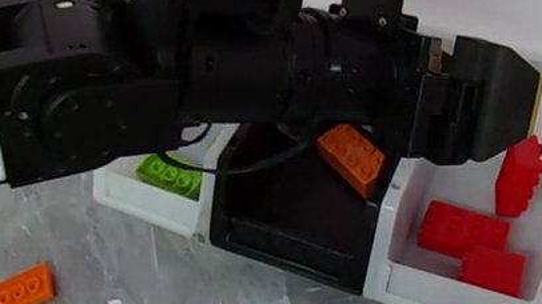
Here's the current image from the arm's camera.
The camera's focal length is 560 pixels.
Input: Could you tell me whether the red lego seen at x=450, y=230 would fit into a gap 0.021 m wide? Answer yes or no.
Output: No.
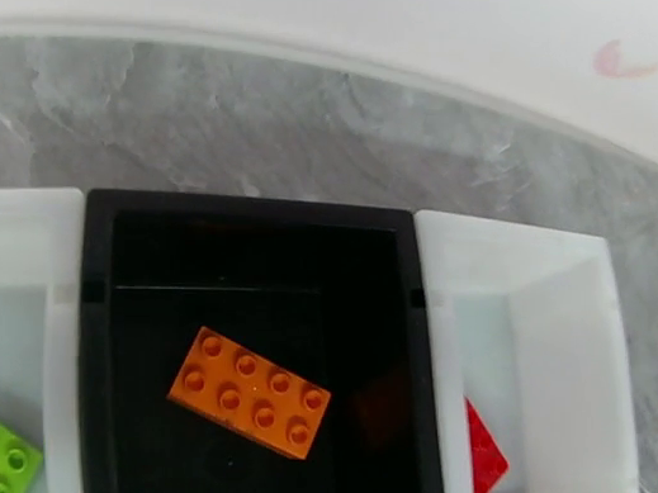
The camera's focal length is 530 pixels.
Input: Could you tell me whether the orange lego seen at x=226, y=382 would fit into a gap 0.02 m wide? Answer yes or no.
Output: No.
